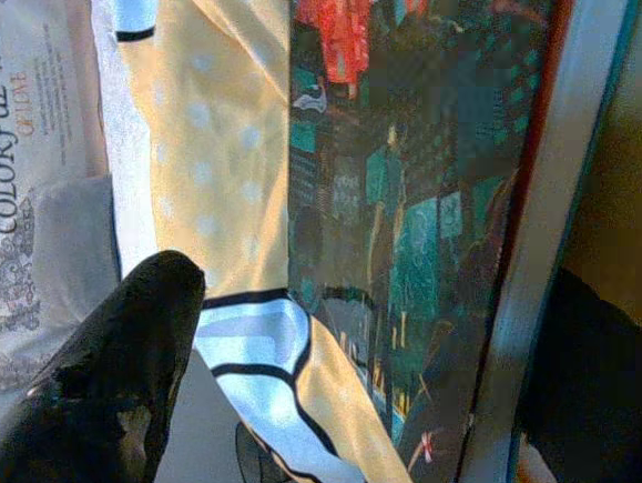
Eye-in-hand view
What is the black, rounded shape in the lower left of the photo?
It is one of the gripper's fingers.
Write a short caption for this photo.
A gripper's black fingers reach around a colorful cloth and a dark illustrated panel.
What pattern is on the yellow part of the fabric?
Pale dots
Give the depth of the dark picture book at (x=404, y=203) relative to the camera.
9.8 cm
